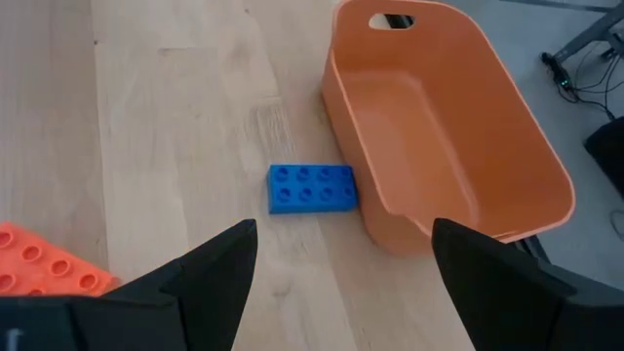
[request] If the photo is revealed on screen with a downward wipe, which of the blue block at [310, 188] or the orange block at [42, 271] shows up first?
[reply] the blue block
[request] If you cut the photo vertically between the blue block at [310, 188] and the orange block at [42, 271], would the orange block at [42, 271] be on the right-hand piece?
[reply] no
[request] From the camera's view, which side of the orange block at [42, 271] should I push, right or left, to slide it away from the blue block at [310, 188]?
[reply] right
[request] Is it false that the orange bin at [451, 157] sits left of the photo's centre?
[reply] yes
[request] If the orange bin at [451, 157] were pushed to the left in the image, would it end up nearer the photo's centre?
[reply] yes
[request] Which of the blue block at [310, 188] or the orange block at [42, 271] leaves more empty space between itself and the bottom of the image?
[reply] the blue block
